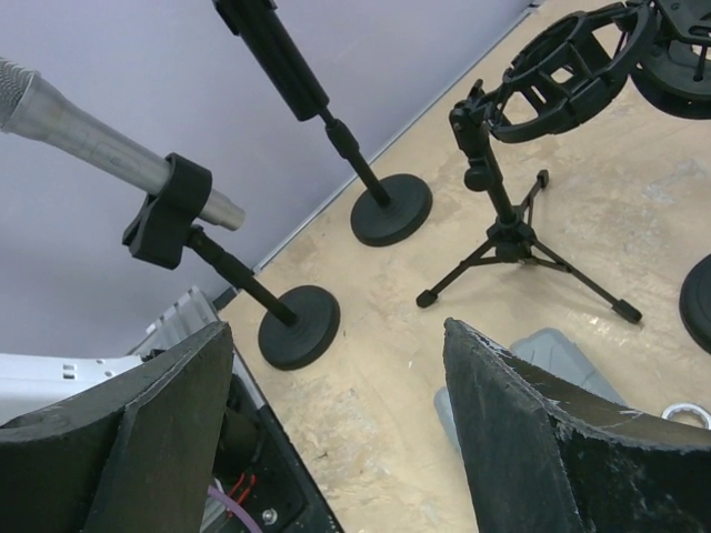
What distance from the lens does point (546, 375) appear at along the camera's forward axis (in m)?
0.100

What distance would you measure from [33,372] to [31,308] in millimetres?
333

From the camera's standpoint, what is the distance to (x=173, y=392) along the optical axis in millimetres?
94

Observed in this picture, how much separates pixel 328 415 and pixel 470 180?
274 mm

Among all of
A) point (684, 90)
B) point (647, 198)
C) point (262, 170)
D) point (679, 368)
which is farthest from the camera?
point (262, 170)

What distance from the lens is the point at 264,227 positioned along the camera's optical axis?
0.736 m

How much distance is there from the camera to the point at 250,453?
47.3 centimetres

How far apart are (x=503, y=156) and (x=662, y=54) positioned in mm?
332

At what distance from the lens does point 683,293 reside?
1.263ft

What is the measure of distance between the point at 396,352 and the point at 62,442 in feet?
1.472

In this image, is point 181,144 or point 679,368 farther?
point 181,144

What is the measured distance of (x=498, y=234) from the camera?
0.438 m

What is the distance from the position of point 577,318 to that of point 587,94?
0.237m

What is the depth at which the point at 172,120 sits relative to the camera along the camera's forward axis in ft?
1.977

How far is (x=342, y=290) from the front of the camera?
0.585m

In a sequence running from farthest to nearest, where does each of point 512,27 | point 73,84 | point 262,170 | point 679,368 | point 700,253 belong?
1. point 512,27
2. point 262,170
3. point 73,84
4. point 700,253
5. point 679,368

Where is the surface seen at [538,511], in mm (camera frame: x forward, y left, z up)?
(81, -31, -41)

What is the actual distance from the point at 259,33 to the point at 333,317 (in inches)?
11.85

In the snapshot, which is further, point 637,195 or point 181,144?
point 181,144

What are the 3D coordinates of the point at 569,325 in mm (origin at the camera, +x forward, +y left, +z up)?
(424, -186, -52)

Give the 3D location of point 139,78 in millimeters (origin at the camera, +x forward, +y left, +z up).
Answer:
(563, 257, 223)

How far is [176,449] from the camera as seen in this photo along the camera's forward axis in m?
0.094

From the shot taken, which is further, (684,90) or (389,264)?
(389,264)
